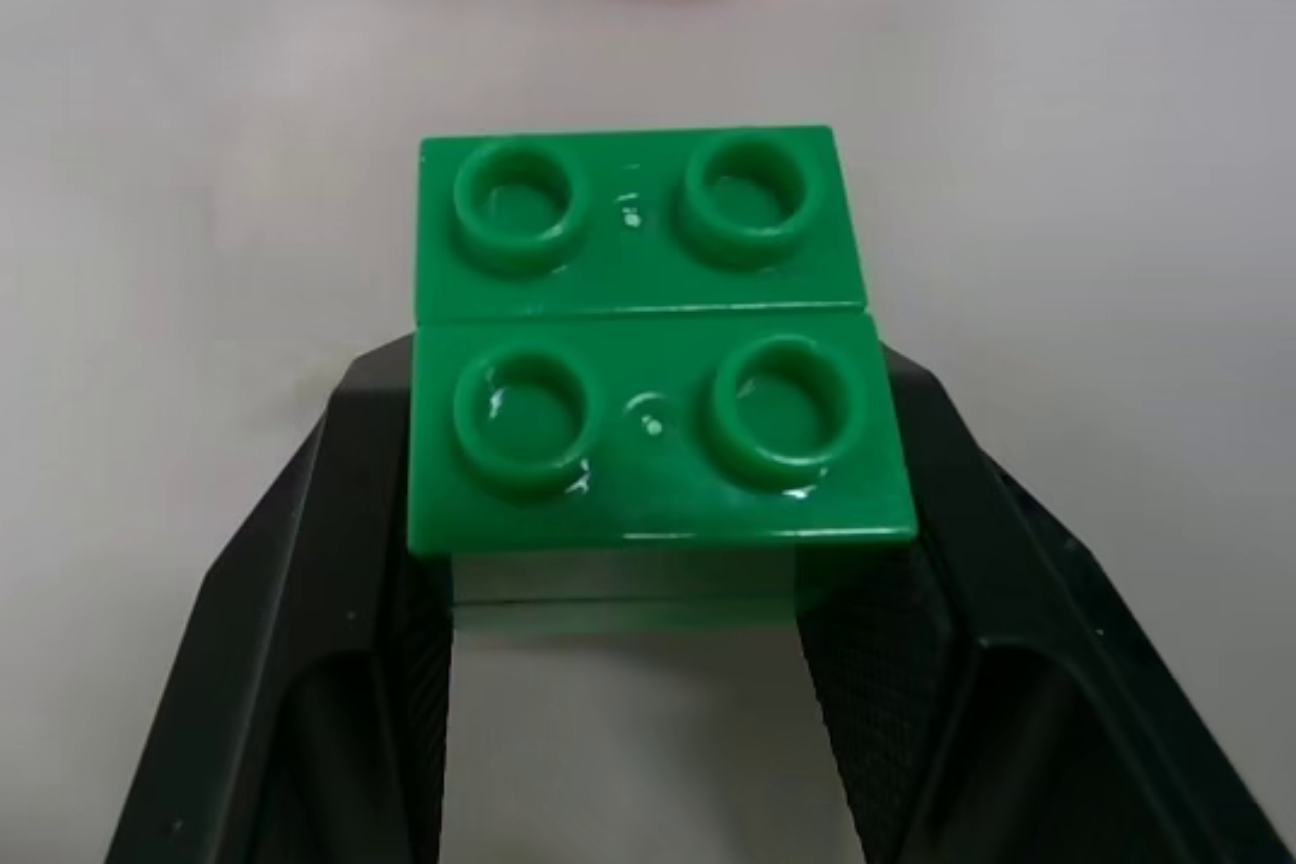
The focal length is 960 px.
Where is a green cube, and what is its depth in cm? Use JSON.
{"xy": [655, 435], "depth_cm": 6.7}
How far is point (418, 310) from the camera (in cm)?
7.4
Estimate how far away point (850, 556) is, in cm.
6.7
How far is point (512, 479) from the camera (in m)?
0.064
